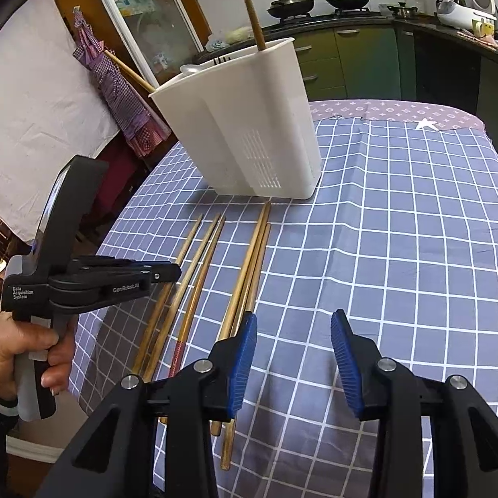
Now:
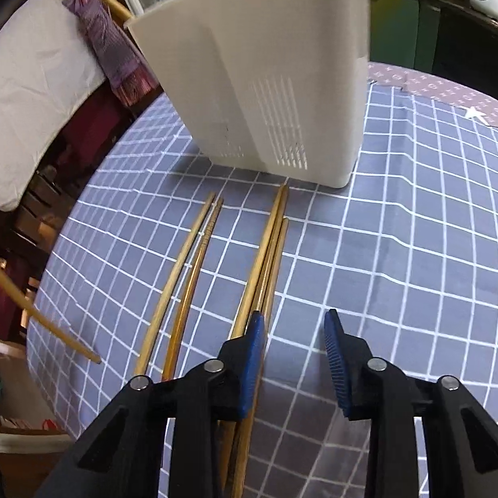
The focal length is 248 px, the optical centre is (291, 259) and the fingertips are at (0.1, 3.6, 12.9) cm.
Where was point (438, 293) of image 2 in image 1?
[385, 258]
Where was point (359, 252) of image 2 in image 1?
[319, 237]
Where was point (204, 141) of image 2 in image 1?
[211, 178]
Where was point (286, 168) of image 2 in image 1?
[267, 189]
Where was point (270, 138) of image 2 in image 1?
[252, 169]
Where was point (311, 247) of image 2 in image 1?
[286, 240]
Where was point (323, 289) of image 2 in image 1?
[294, 266]
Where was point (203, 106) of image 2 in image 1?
[207, 152]
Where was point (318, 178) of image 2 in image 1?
[290, 194]
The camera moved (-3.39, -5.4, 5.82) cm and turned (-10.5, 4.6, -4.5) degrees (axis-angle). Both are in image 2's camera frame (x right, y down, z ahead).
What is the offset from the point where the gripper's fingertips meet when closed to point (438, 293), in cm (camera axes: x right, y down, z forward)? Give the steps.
In image 1: (385, 258)
Lens distortion: too large to triangulate
Depth by eye ≈ 14.2 cm
Right of the camera ≈ 9.8 cm
Down from the camera ≈ 2.3 cm
Offset = (right, down, depth) − fingertips = (9.8, 2.3, 14.2) − (0.1, 3.6, 12.9) = (9.7, -1.3, 1.3) cm
Between the fingers? no
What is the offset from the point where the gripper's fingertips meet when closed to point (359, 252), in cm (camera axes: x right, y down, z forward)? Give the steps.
In image 1: (319, 237)
Lens distortion: small
With the camera's turn undone = (319, 237) rotated by (10.5, -4.6, 4.5) degrees = (303, 192)
Shift in y = 192 − 252 = -60 px
Pixels from centre = 192 − 259 = -67 px
Depth = (focal length × move down − pixels from centre × move ahead) ÷ shift = (248 × (-5.4) − (-67) × 5.82) ÷ (-60) = (-1339.2 − (-389.94)) ÷ (-60) = -949.26 ÷ (-60) = 15.8 cm
Right of the camera ≈ 4.5 cm
Down from the camera ≈ -0.5 cm
Offset = (right, down, depth) − fingertips = (4.5, -0.5, 15.8) − (0.1, 3.6, 12.9) = (4.4, -4.1, 2.9) cm
Between the fingers? no
